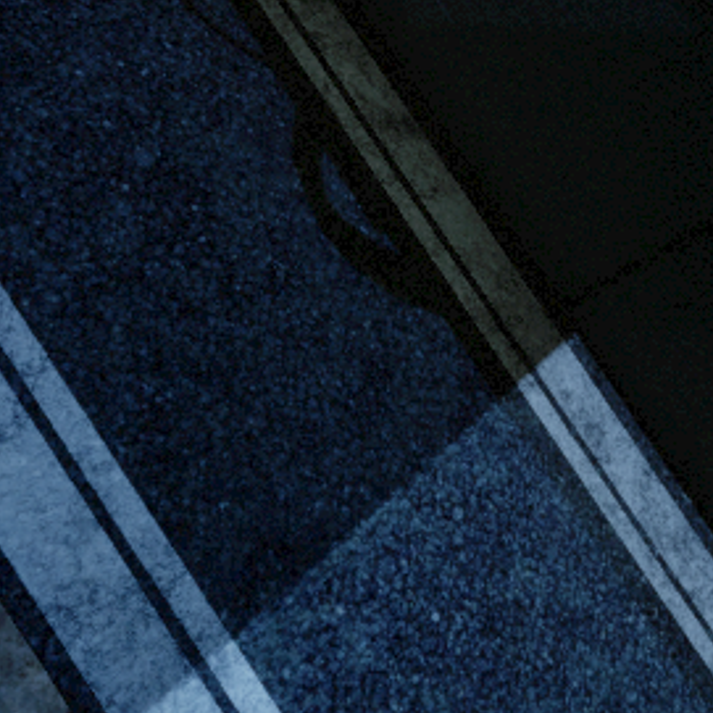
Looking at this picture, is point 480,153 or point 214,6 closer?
point 214,6

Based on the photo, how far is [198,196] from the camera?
5.22 m

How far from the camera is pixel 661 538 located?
21.1 ft

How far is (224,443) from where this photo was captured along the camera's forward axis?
188 inches

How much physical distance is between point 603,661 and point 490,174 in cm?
355

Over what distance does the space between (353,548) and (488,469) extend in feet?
4.04

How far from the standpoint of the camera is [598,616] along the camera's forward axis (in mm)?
5853

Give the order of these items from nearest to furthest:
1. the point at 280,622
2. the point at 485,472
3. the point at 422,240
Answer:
the point at 280,622 < the point at 485,472 < the point at 422,240

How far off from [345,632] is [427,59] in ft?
13.7

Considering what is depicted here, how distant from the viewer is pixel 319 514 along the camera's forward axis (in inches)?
195

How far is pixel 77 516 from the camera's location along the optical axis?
419cm

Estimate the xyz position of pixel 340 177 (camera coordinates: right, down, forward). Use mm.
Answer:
(-123, -1276, 5918)

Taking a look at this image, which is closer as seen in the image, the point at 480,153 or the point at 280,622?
the point at 280,622

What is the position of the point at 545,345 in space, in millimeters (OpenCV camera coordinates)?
(1417, -92, 6475)

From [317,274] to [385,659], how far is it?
7.82ft

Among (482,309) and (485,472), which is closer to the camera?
(485,472)

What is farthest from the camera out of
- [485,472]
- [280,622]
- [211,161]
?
[485,472]

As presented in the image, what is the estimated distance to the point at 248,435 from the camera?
4863 millimetres

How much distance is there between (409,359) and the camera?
225 inches

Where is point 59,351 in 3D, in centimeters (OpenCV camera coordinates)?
(-160, -3, 441)

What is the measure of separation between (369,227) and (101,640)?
3219 mm

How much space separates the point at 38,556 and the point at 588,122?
4417 mm

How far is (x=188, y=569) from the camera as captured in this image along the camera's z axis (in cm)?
442
